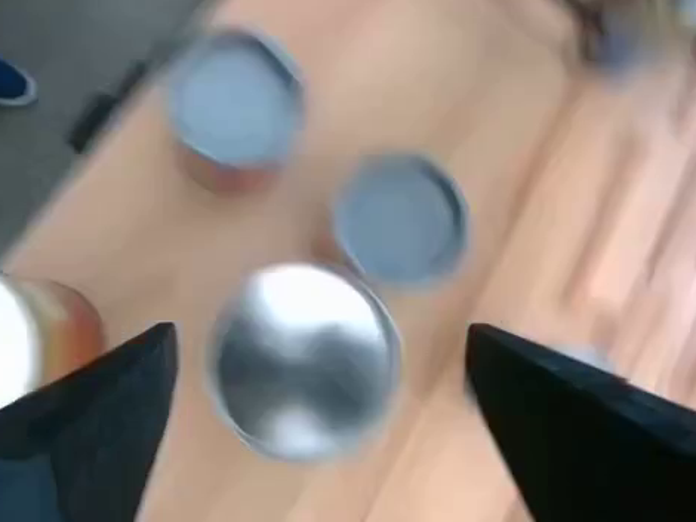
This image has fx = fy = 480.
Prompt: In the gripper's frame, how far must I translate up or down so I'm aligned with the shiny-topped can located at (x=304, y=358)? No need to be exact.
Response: down: 0.04m

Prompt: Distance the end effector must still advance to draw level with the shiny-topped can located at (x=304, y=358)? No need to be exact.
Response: approximately 0.05m

